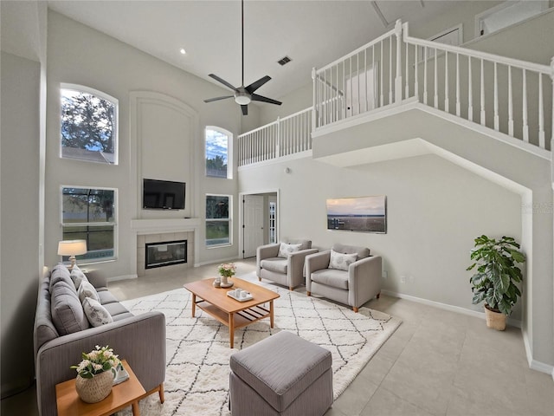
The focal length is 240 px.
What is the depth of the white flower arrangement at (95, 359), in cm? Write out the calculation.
Opposite edges: (70, 367), (120, 360)
Actual span ≈ 28.8 cm
Span in the image = √((120 − 70)² + (367 − 360)²) = 50 px
Depth = focal length × actual span / span in the image = 240 × 28.8 / 50 = 138.2 cm
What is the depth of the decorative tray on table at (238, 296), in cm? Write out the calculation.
Opposite edges: (226, 293), (253, 298)
Actual span ≈ 33.6 cm
Span in the image = √((253 − 226)² + (298 − 293)²) = 27 px
Depth = focal length × actual span / span in the image = 240 × 33.6 / 27 = 298.7 cm
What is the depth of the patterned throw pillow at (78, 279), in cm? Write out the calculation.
Opposite edges: (74, 265), (76, 290)
Actual span ≈ 27.3 cm
Span in the image = √((76 − 74)² + (290 − 265)²) = 25 px
Depth = focal length × actual span / span in the image = 240 × 27.3 / 25 = 262.1 cm
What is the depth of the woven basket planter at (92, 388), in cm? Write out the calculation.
Opposite edges: (75, 386), (112, 386)
Actual span ≈ 20.9 cm
Span in the image = 112 − 75 = 37 px
Depth = focal length × actual span / span in the image = 240 × 20.9 / 37 = 135.6 cm
